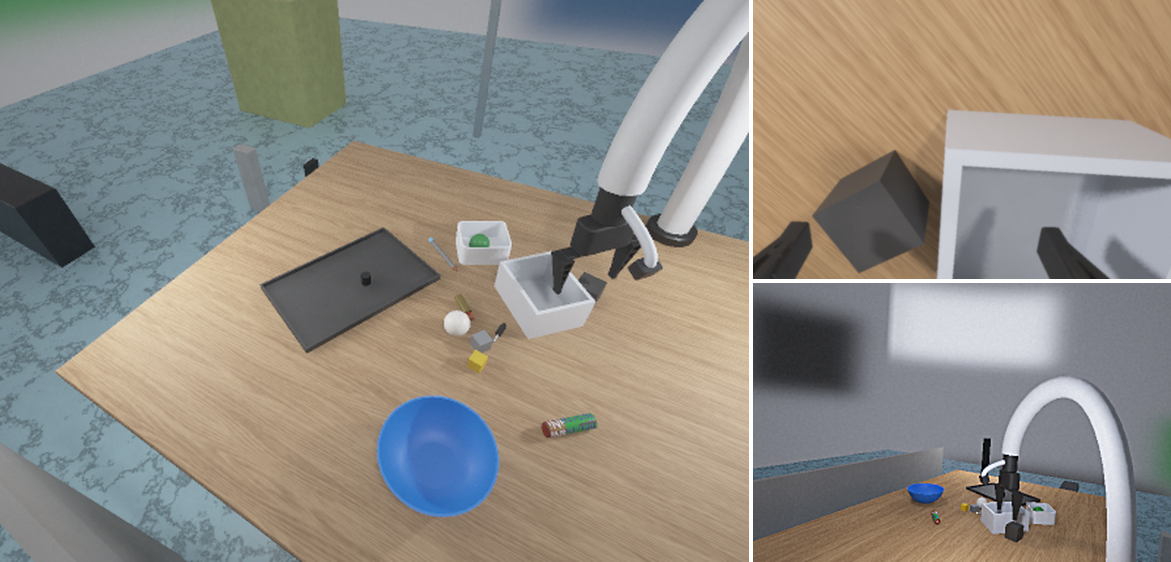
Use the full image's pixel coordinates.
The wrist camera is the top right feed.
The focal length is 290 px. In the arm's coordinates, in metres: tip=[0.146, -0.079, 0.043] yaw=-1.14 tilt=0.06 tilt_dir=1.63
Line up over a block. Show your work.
Block: pixel (875, 213)
Going straight down, the gripper lands at: (934, 172)
Gap right in the picture ≈ -0.026 m
Gap up in the picture ≈ -0.004 m
Picture right, in the arm's axes = (cos(yaw), sin(yaw)) = (cos(-1.14), sin(-1.14)) = (0.418, -0.909)
Picture up, in the arm's axes = (-sin(yaw), cos(yaw)) = (0.909, 0.418)
Move = gap right × picture right + gap up × picture up = -0.026 × (0.418, -0.909) + (-0.004) × (0.909, 0.418) = (-0.015, 0.022) m
New position = tip + move = (0.146, -0.079) + (-0.015, 0.022) = (0.131, -0.057) m
Length of the move = √((-0.015)² + 0.022²) = 0.027 m
Lined up before moving (within 0.02 m)? 0.027 ≥ 0.02, so no
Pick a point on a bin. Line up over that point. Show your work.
Bin: pixel (1086, 210)
Going straight down, the gripper lands at: (934, 172)
Gap right in the picture ≈ 0.095 m
Gap up in the picture ≈ -0.018 m
Picture right, in the arm's axes = (cos(yaw), sin(yaw)) = (cos(-1.14), sin(-1.14)) = (0.418, -0.909)
Picture up, in the arm's axes = (-sin(yaw), cos(yaw)) = (0.909, 0.418)
Move = gap right × picture right + gap up × picture up = 0.095 × (0.418, -0.909) + (-0.018) × (0.909, 0.418) = (0.023, -0.094) m
New position = tip + move = (0.146, -0.079) + (0.023, -0.094) = (0.169, -0.173) m
Length of the move = √(0.023² + (-0.094)²) = 0.097 m
Lined up before moving (within 0.02 m)? 0.097 ≥ 0.02, so no
